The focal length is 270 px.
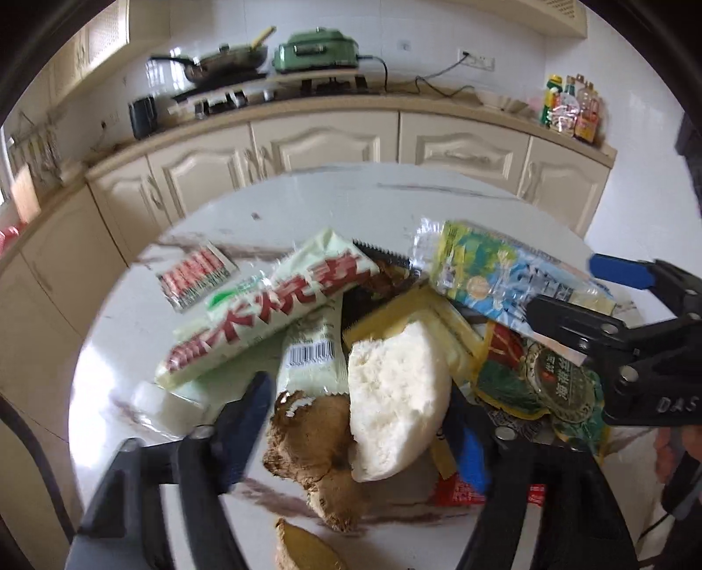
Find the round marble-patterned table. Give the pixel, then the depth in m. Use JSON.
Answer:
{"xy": [334, 197], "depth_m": 0.327}

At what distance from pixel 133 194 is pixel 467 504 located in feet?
3.93

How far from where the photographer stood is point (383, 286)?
0.627 ft

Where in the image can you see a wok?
(224, 64)

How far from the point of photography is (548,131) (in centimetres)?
50.9

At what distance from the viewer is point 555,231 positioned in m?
0.28

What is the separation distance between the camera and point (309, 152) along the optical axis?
2.173 ft

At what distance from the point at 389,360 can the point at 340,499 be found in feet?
0.22

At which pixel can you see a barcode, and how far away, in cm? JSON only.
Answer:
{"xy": [311, 353], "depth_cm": 15.6}

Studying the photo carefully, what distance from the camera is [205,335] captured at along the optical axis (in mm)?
151

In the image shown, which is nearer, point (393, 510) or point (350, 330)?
point (393, 510)

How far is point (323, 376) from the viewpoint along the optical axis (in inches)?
5.74

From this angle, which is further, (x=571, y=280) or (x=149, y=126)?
(x=149, y=126)

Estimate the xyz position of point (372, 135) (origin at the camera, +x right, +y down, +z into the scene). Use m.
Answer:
(0.060, -0.445, 0.616)

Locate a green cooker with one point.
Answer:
[320, 48]

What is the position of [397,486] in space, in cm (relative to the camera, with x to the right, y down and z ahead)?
(2.5, 9.6, 12.0)

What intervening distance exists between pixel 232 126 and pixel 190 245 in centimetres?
54.9

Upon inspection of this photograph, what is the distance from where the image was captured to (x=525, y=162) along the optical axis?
603mm

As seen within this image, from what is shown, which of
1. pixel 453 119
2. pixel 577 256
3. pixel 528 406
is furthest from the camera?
pixel 453 119

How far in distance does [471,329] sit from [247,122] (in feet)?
2.48

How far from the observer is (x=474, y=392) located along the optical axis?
14.1cm

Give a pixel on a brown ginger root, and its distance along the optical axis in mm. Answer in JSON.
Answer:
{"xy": [325, 439], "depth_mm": 112}
